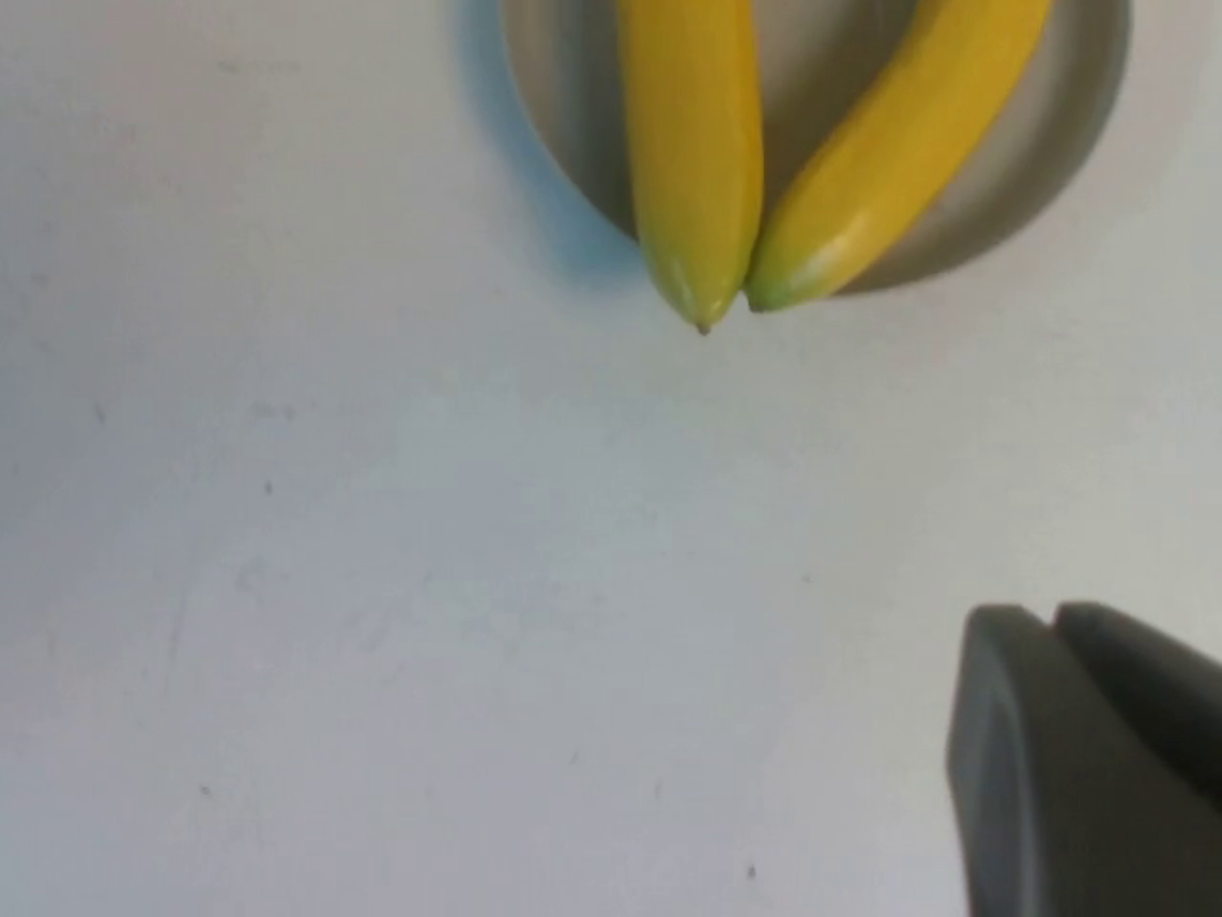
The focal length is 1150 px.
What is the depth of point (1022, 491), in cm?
36.4
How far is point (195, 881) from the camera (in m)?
0.35
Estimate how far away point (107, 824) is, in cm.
35.3
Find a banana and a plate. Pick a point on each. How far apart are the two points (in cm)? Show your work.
Banana: at (694, 113), depth ≈ 31.0 cm
Plate: at (825, 48), depth ≈ 36.5 cm
Gap across the image ≈ 5.9 cm
Depth gap = 36.5 − 31.0 = 5.5 cm
Distance = √(gap across the image² + depth gap²) = √(5.9² + 5.5²) = 8.1 cm
